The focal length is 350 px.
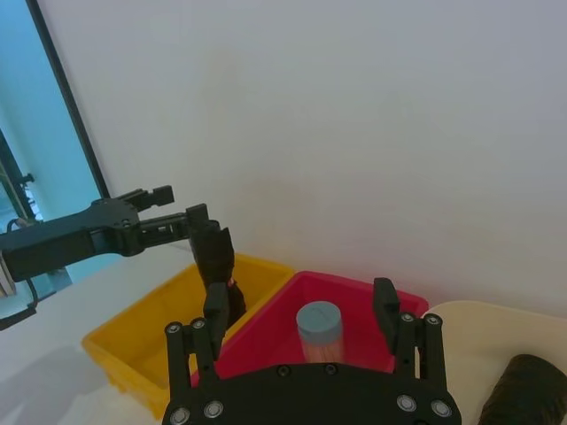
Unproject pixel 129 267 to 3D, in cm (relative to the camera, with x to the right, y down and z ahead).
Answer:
(-31.6, 11.3, 70.6)

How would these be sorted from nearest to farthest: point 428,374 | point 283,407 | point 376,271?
point 283,407
point 428,374
point 376,271

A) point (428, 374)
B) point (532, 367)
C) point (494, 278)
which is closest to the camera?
point (428, 374)

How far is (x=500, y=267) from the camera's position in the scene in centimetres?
39.6

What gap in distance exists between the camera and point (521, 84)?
0.311 metres

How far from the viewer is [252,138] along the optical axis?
1.719 ft

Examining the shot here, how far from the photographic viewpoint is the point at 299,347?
454mm

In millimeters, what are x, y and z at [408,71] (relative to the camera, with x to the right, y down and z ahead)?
(129, -148, 362)

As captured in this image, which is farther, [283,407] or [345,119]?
[345,119]

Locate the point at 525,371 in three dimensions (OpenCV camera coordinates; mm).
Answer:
(237, 157, 340)

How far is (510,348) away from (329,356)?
0.629 ft

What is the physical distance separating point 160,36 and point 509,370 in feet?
2.091

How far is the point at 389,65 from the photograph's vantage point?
37.2 cm

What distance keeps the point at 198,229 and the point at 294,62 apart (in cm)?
24.0

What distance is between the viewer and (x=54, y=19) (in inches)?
27.39

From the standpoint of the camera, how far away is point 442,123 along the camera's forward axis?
1.199 ft

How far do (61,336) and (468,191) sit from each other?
2.065 feet

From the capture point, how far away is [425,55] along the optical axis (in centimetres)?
34.6

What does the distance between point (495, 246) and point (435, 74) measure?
0.201 m

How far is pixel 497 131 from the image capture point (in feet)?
1.111

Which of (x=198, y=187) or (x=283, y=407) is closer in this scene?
(x=283, y=407)

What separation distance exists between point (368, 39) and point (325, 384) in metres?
0.365

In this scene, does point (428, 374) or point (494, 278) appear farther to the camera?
point (494, 278)
